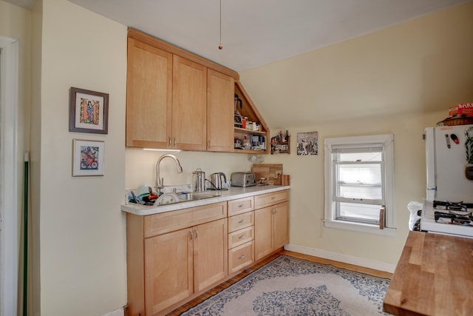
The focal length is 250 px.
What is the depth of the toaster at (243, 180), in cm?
354.7
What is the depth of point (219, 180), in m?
3.291
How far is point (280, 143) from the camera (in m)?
3.773
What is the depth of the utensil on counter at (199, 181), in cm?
307.4
